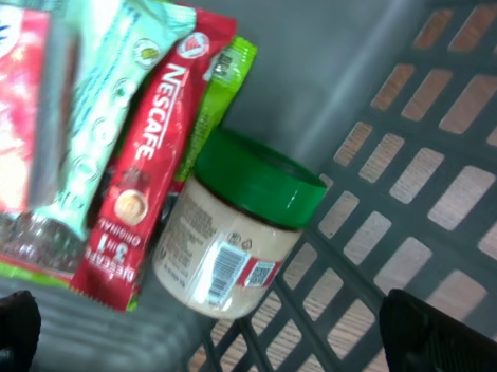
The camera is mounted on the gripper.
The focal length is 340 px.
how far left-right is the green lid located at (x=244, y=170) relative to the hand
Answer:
Should be 0.016 m to the right.
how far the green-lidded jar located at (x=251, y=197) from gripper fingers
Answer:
Close to 0.070 m.
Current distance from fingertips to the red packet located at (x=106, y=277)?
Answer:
I'd put it at 0.100 m.
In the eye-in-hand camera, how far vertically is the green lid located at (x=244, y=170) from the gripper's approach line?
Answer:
Should be 0.010 m up.
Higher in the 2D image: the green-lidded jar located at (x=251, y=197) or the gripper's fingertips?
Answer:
The green-lidded jar located at (x=251, y=197) is higher in the 2D image.
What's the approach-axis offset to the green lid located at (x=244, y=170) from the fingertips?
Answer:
Around 0.073 m to go.
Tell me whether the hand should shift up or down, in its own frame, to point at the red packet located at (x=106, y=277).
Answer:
It's down in the gripper's frame.
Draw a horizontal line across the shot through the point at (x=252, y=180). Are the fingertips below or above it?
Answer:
In the shot, the fingertips are below the point at (x=252, y=180).
